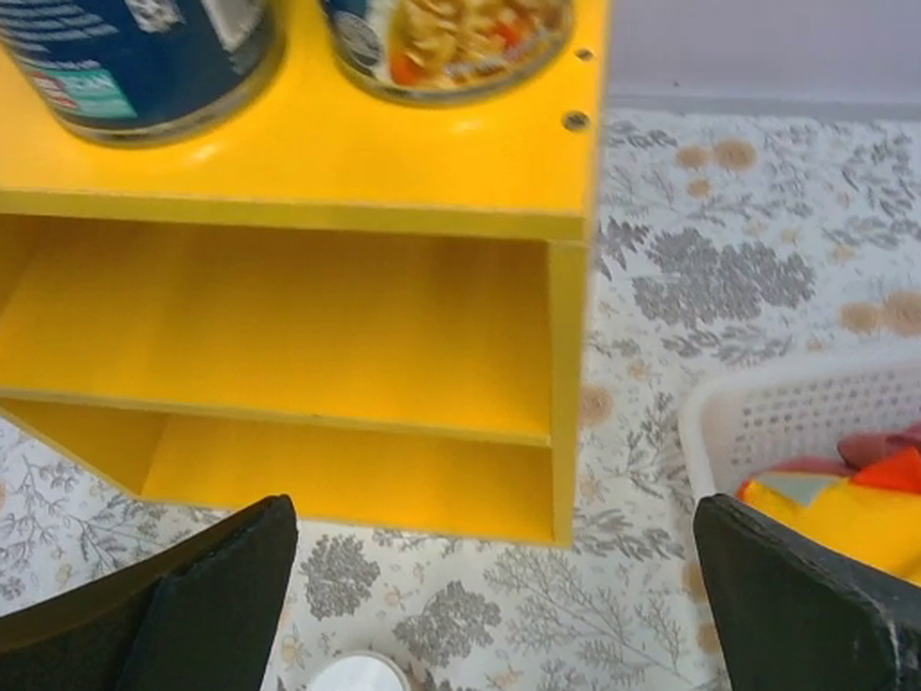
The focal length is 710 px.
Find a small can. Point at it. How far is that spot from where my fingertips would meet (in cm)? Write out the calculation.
Where the fingertips would meet: at (496, 512), depth ≈ 14.9 cm
Small can: at (415, 43), depth ≈ 20.5 cm
Ahead = object depth - fingertip depth = 20.5 - 14.9 = 5.6 cm
Right of the fingertips ≈ -2.4 cm
Down from the fingertips ≈ -13.0 cm
Distance = sqrt(ahead^2 + right^2 + down^2) = sqrt(5.6^2 + (-2.4)^2 + (-13.0)^2) = 14.4 cm
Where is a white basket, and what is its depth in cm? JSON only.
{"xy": [774, 411], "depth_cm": 46.8}
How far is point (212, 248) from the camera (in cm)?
41.1
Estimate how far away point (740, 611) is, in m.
0.125
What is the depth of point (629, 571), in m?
0.502
